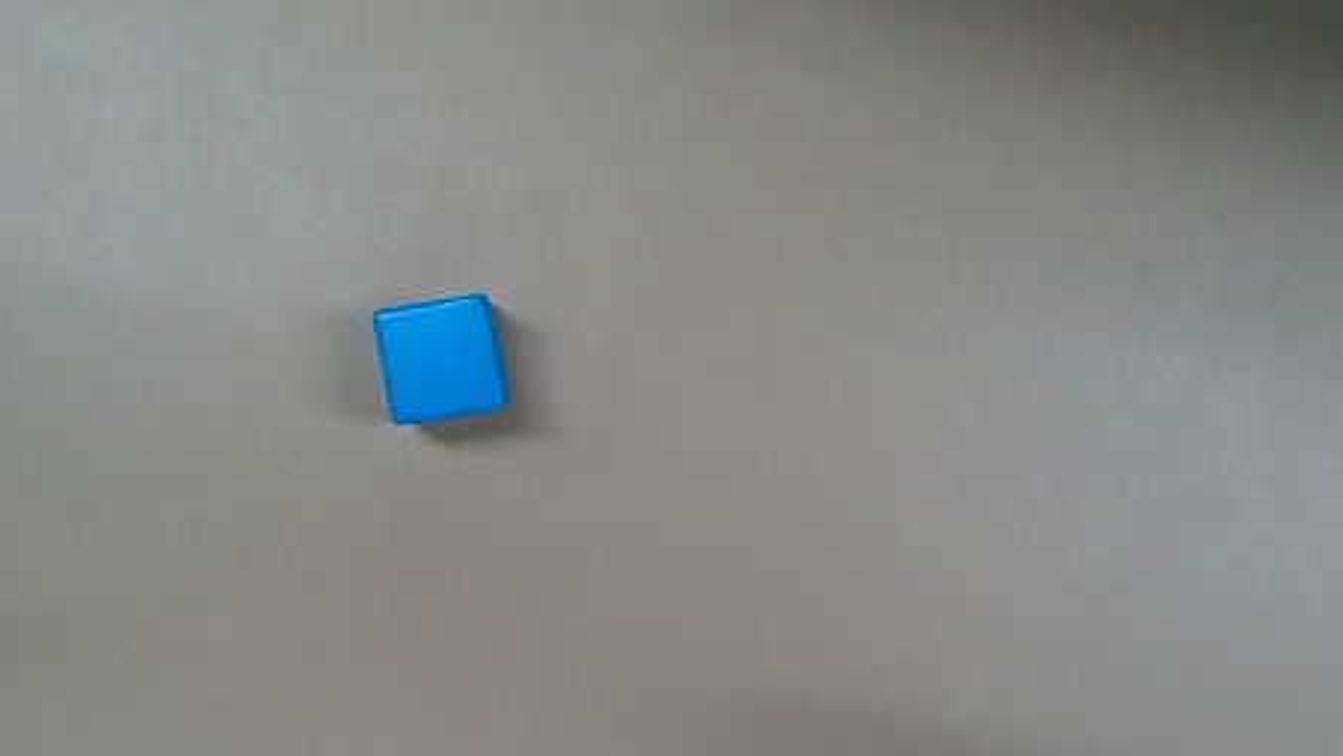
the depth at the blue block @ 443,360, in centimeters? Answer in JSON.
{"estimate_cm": 49.3}
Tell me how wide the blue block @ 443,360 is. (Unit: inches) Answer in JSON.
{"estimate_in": 2.0}
